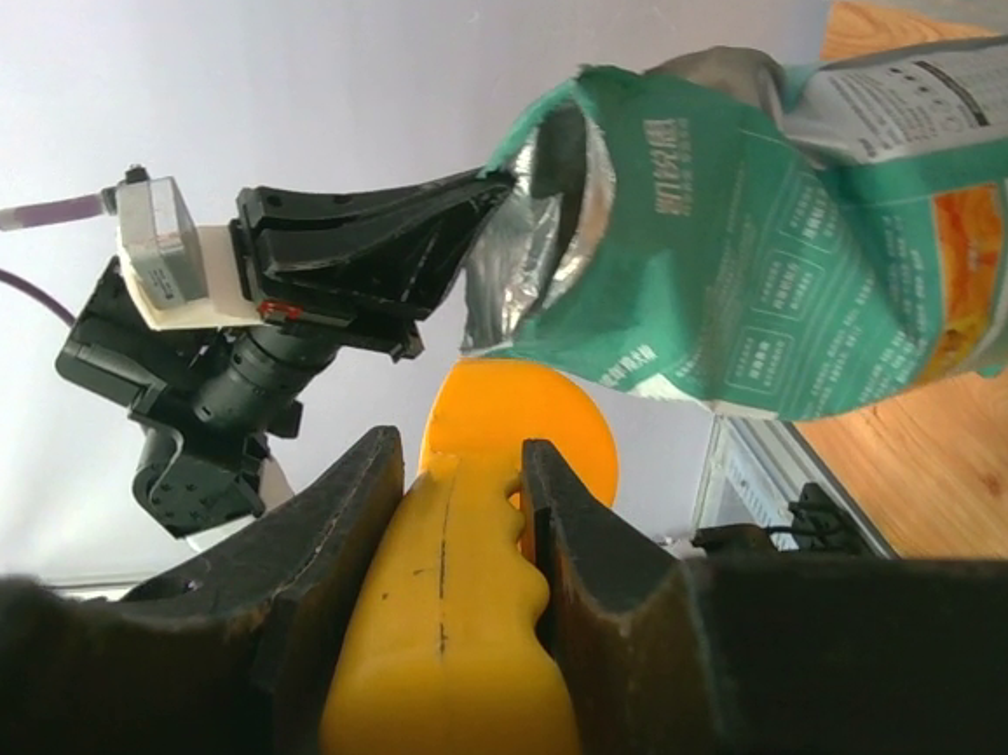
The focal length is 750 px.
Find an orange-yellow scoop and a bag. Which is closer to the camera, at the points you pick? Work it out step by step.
Orange-yellow scoop: pixel (450, 701), depth ≈ 6.5 cm
Bag: pixel (783, 243), depth ≈ 31.9 cm
Compare the depths: 6.5 < 31.9
Closer: orange-yellow scoop
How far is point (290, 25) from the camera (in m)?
0.655
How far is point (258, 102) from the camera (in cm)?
68.4
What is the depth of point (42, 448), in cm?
83.2
